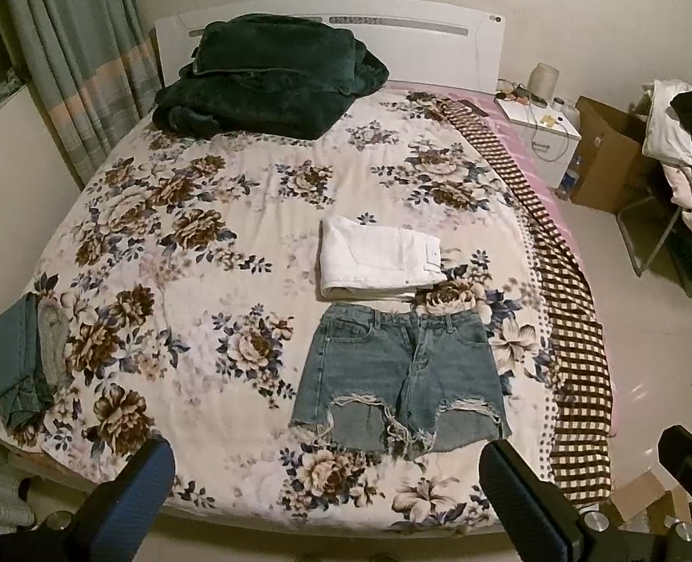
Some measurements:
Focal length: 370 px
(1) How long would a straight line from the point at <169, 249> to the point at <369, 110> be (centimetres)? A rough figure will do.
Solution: Roughly 112 centimetres.
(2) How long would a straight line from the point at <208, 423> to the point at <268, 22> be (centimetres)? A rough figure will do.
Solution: Roughly 180 centimetres.
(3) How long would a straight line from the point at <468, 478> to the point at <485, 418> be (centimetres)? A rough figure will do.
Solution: Roughly 14 centimetres.
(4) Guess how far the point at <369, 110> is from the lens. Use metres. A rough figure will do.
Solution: 1.62 metres.
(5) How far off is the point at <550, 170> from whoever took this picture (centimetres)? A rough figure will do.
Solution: It's 195 centimetres away.
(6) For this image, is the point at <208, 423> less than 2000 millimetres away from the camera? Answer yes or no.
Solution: Yes.
